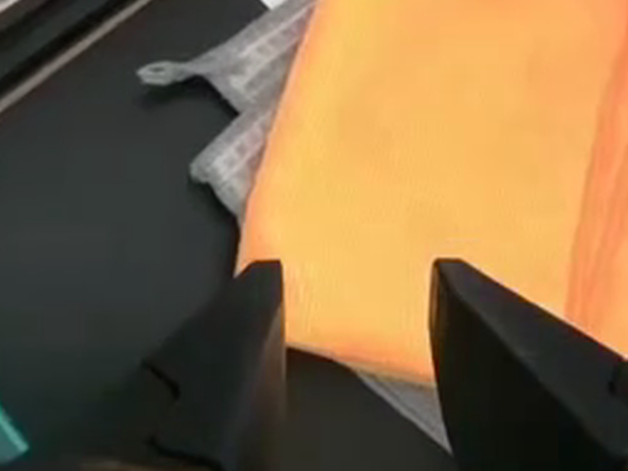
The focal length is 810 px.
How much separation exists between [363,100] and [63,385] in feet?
0.47

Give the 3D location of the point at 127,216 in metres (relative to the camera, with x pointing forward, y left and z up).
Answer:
(0.288, 0.067, 0.007)

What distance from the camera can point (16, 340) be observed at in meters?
0.27

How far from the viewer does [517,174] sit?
29.9 cm

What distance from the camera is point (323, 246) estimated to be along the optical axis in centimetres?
27.3

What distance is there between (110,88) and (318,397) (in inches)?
5.40

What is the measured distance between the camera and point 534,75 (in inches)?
12.10

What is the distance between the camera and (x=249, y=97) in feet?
0.98

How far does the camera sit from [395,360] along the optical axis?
0.878 ft

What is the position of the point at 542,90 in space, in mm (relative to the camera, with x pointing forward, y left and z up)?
(307, -87, 56)

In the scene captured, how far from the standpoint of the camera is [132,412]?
0.217 ft

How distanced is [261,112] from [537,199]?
107 mm

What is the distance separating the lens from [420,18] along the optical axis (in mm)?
297

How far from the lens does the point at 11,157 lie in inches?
11.11

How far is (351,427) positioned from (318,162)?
0.314 feet

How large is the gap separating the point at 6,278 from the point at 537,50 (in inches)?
8.41

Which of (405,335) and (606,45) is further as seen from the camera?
(606,45)

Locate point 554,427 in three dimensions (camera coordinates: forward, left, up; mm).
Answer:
(70, -20, -16)

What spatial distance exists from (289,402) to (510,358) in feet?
0.72
